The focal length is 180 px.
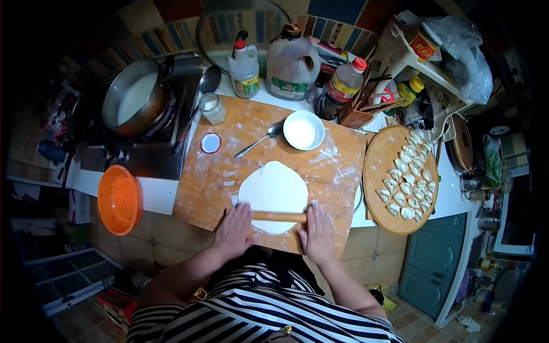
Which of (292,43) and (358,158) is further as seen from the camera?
(358,158)

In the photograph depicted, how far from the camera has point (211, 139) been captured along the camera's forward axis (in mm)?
520

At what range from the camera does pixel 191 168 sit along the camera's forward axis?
1.669 ft

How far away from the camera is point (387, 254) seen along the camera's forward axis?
1.28m

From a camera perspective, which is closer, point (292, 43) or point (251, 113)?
point (292, 43)

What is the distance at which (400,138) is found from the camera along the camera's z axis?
1.751 feet

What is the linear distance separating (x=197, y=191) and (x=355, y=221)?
517 millimetres

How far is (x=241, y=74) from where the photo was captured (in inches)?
16.86

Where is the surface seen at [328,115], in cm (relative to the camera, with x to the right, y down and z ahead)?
(16.8, -18.0, 51.5)

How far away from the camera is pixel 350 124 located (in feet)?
1.75

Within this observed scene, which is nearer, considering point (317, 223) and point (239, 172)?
point (317, 223)

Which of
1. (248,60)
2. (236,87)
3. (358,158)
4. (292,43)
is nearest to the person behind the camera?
(292,43)

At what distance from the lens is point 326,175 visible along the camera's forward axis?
1.706 ft

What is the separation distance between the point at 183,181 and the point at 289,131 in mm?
356

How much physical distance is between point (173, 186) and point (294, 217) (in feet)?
1.32

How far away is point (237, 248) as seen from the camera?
427mm

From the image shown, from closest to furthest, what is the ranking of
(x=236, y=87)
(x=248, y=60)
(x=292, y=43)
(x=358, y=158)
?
(x=292, y=43) < (x=248, y=60) < (x=236, y=87) < (x=358, y=158)

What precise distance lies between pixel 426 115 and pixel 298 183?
1.786ft

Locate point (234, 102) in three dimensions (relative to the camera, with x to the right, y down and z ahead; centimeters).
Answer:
(-13.3, -23.4, 53.8)

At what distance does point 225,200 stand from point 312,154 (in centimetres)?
29.6

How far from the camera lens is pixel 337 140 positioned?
1.770ft

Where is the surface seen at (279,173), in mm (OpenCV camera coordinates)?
(15, 1, 512)

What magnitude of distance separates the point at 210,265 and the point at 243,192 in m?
0.23
